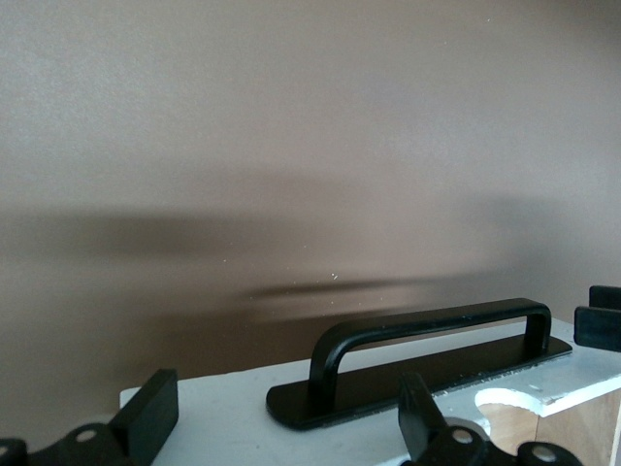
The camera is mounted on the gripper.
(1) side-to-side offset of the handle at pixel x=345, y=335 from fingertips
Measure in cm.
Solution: 2.4 cm to the right
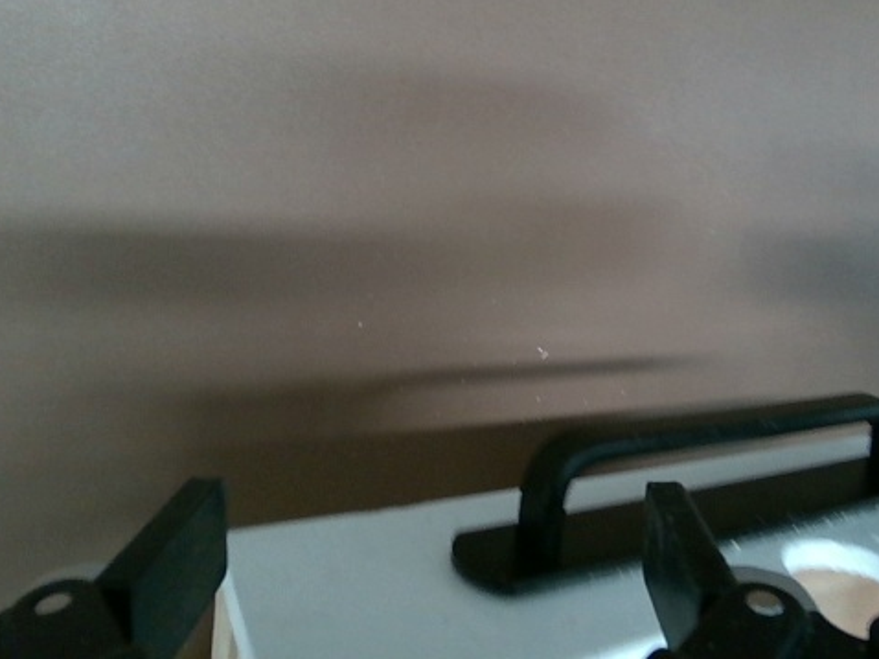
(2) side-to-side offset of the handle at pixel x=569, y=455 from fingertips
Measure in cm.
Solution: 3.4 cm to the right
